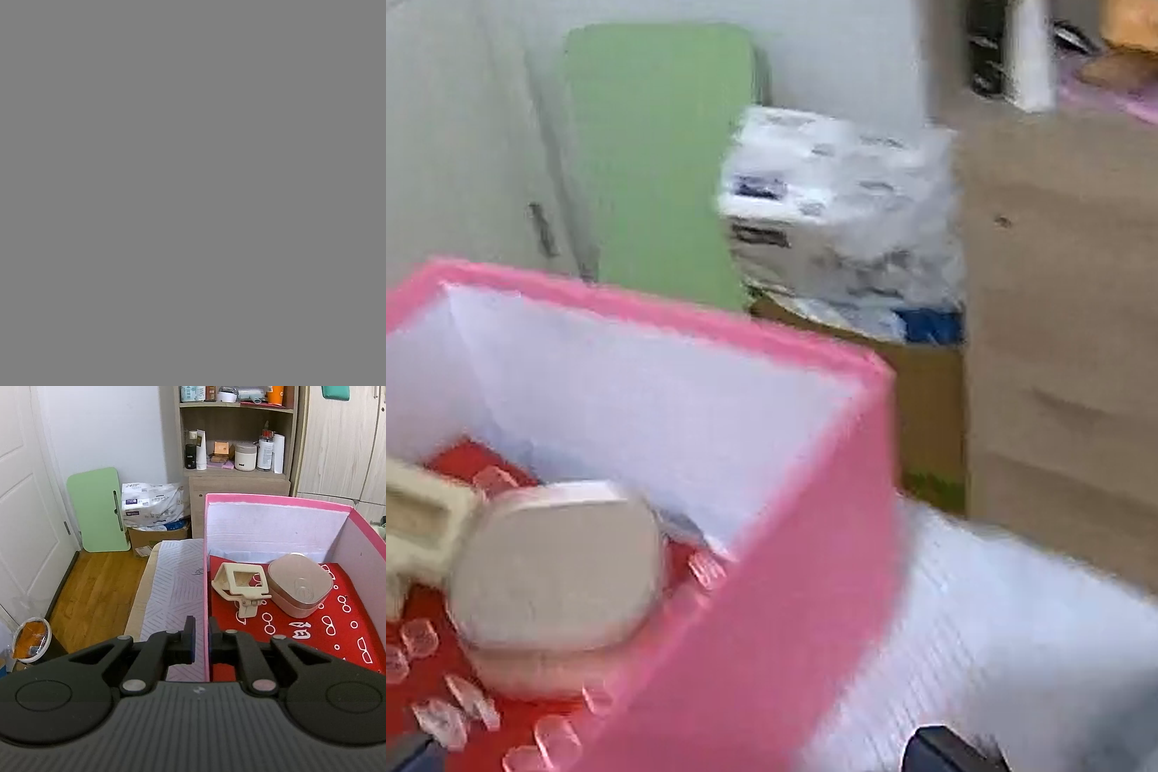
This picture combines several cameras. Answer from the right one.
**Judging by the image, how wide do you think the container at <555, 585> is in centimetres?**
7.6 cm

